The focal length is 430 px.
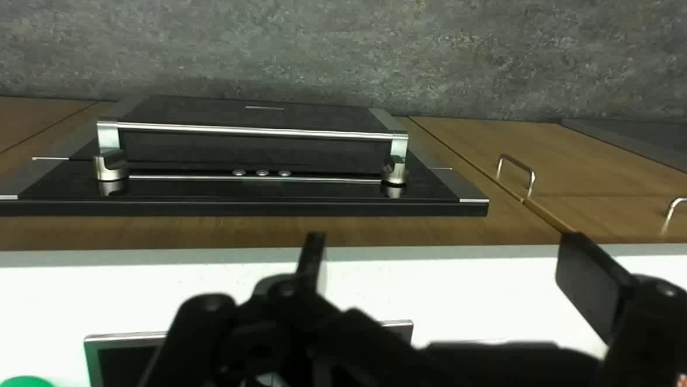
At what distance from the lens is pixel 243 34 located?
3.666 ft

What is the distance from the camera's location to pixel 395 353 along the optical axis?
85mm

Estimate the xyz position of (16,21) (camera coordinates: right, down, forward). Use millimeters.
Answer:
(-789, -414, 1064)

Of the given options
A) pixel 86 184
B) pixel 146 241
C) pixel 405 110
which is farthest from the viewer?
pixel 405 110

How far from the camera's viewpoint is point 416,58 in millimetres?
1187

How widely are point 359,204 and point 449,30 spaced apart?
829 millimetres

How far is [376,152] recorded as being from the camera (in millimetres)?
691

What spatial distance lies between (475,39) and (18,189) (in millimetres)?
1091

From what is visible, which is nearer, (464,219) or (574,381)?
(574,381)

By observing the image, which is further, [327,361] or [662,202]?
[662,202]

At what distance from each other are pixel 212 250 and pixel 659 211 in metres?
0.611

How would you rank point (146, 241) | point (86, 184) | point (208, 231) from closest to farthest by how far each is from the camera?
1. point (146, 241)
2. point (208, 231)
3. point (86, 184)

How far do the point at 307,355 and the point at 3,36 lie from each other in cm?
133.6

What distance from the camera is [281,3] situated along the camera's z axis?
1.086 metres

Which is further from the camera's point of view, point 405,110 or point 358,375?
point 405,110

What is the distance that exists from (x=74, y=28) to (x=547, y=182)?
1140 millimetres

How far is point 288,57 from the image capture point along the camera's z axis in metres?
1.147

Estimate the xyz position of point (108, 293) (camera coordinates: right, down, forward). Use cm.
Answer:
(-19.9, 8.5, 37.2)

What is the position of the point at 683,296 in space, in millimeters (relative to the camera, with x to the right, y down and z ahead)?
(88, 27, 109)

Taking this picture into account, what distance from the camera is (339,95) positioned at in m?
1.210

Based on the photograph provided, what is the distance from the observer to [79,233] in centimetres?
43.9

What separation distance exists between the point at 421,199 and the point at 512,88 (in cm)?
88.4

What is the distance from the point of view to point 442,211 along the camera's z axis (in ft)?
1.773
